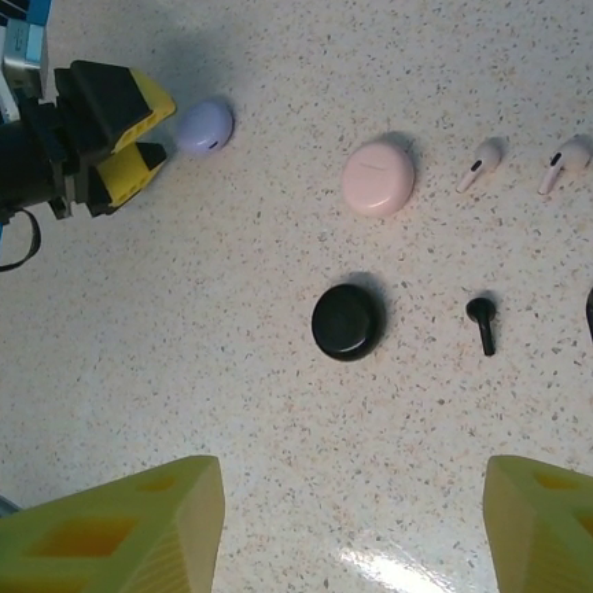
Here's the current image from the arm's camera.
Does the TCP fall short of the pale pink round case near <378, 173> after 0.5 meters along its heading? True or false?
false
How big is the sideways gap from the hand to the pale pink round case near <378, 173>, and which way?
Should be 0.7 inches to the right.
